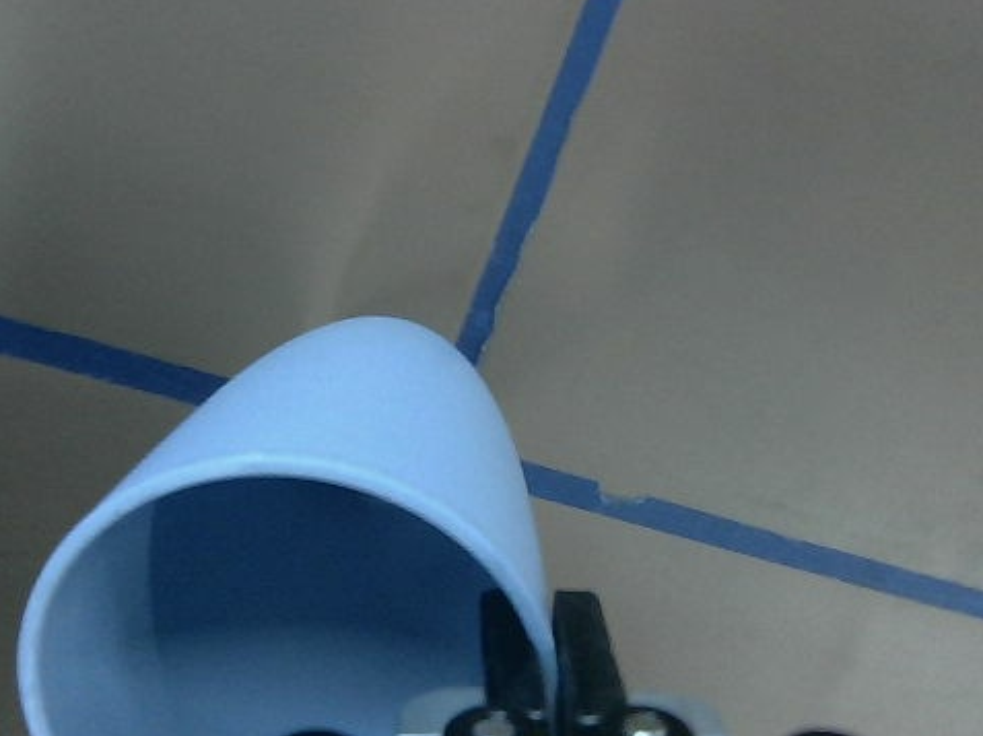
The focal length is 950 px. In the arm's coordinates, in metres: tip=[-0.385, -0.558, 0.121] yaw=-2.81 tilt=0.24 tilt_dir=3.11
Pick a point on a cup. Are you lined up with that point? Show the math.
Cup: pixel (281, 576)
Spot straight below the gripper: (412, 430)
Offset right in the picture ≈ -0.041 m
Offset up in the picture ≈ -0.008 m
Picture right, in the arm's axes = (cos(yaw), sin(yaw)) = (cos(-2.81), sin(-2.81)) = (-0.946, -0.326)
Picture up, in the arm's axes = (-sin(yaw), cos(yaw)) = (0.326, -0.946)
Move = offset right · picture right + offset up · picture up = -0.041 · (-0.946, -0.326) + (-0.008) · (0.326, -0.946) = (0.036, 0.021) m
Goal = tip + move = (-0.385, -0.558) + (0.036, 0.021) = (-0.349, -0.537) m
Distance to move = √(0.036² + 0.021²) = 0.042 m
Lined up (within 0.02 m)? 0.042 ≥ 0.02, so no
